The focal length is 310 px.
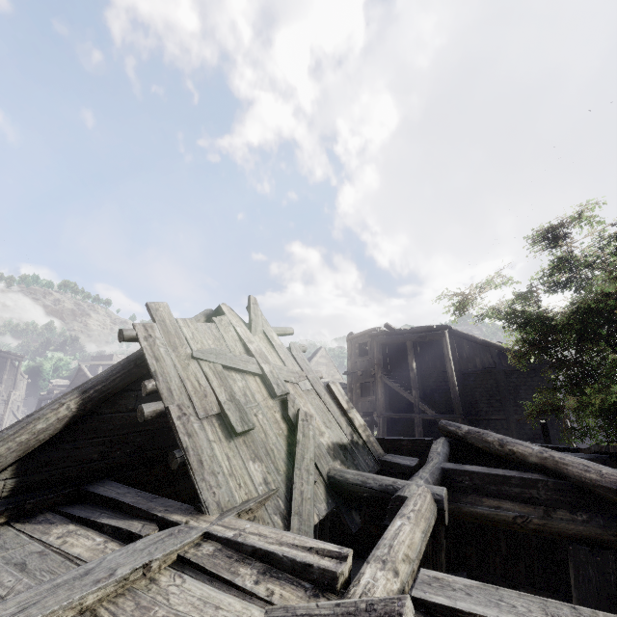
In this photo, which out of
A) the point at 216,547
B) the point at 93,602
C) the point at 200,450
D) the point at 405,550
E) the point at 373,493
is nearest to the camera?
the point at 93,602

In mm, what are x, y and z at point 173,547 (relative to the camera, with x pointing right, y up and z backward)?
(-1317, -2320, -3000)

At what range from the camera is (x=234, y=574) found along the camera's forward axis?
2.73 m

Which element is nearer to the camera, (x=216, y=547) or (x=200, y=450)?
(x=216, y=547)

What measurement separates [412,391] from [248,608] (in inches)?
752

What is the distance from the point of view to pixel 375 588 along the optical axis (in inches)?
89.5

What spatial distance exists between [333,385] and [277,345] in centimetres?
156

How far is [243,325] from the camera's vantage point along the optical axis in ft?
22.6

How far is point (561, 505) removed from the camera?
16.1 feet

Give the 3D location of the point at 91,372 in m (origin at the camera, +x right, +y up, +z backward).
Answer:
(-37.55, -11.07, -53.28)

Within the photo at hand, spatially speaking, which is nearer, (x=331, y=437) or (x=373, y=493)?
(x=373, y=493)

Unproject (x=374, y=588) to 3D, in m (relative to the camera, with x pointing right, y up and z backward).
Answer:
(0.49, -2.06, -2.27)

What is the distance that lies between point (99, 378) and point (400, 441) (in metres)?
7.28

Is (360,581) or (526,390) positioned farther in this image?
(526,390)

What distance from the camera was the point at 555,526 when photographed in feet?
15.9

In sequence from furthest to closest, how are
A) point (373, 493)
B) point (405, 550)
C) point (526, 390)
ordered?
point (526, 390)
point (373, 493)
point (405, 550)

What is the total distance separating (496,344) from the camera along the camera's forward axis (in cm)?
2006

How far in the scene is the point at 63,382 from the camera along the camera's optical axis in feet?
160

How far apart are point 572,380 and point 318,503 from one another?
12149 mm

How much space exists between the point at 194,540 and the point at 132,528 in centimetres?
81

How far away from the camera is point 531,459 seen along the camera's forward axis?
566cm

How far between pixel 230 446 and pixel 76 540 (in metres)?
1.87

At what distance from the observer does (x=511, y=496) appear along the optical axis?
5223 mm
